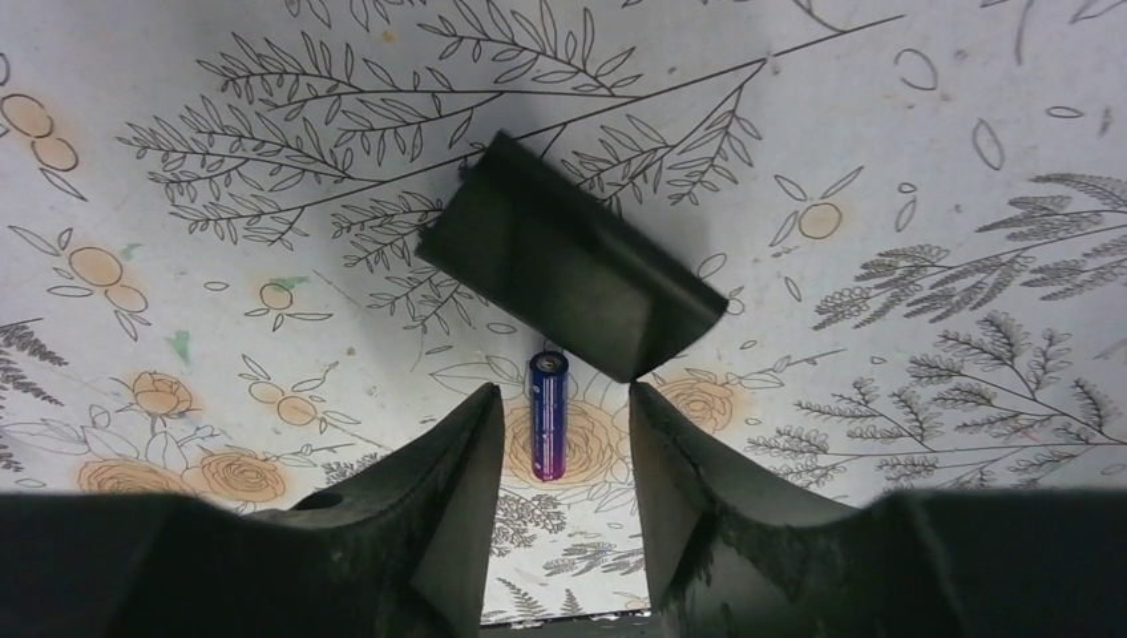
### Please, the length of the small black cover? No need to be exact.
Best guess, 62 millimetres.

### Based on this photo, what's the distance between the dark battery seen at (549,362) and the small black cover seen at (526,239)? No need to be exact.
Around 40 millimetres.

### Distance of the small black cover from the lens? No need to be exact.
The depth is 125 millimetres.

